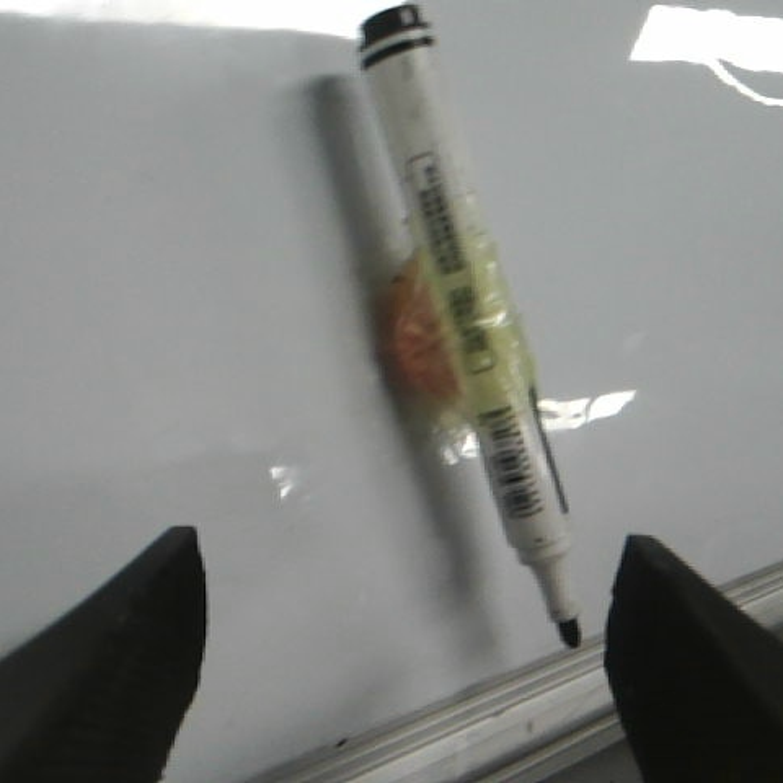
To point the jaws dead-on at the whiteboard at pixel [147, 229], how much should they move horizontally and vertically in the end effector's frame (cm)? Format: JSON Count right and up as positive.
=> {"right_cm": -5.0, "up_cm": 4.1}
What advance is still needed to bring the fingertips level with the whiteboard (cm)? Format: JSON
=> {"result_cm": 5.5}
